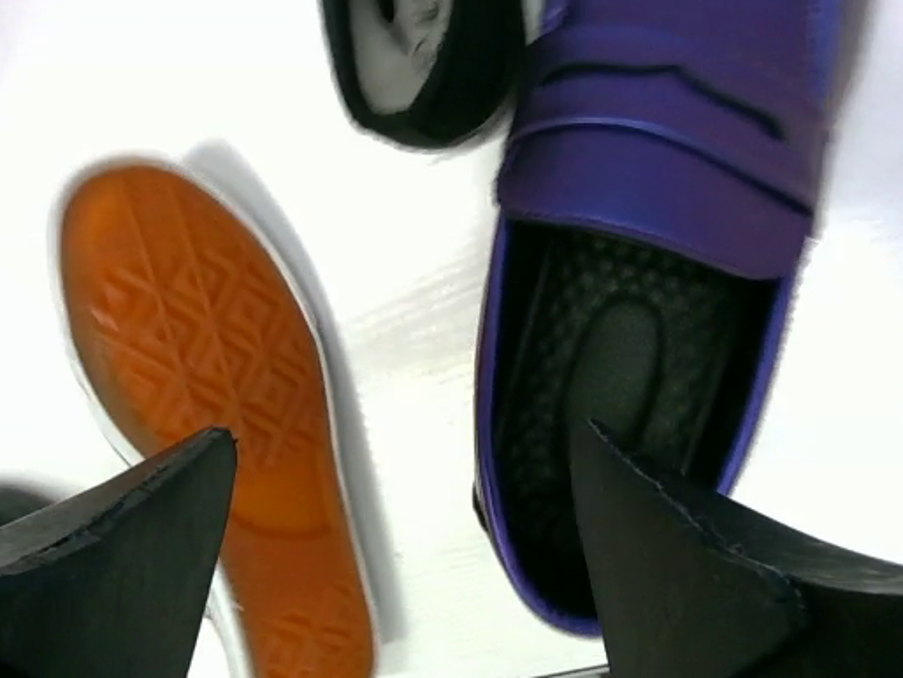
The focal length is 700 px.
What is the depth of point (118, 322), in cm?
24.0
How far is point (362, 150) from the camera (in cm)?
27.1
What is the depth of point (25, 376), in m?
0.338
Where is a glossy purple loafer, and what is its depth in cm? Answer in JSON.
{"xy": [657, 188], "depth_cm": 16.8}
